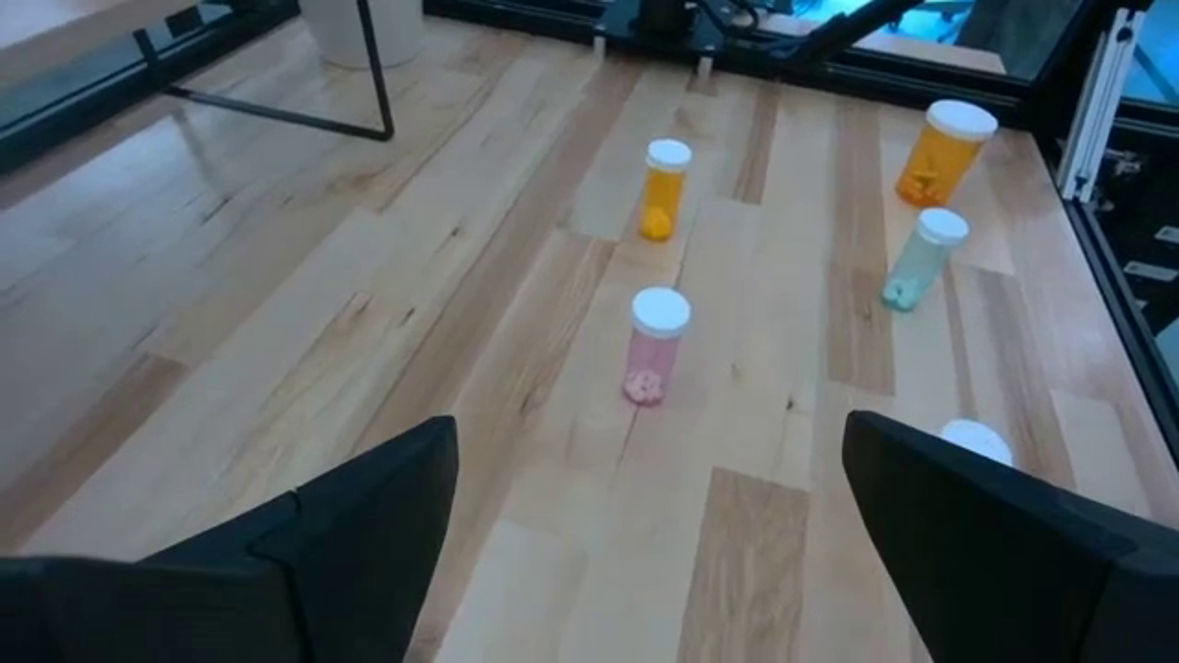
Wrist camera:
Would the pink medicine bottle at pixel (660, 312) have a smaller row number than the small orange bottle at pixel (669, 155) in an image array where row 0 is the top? no
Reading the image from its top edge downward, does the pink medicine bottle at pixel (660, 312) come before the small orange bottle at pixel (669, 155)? no
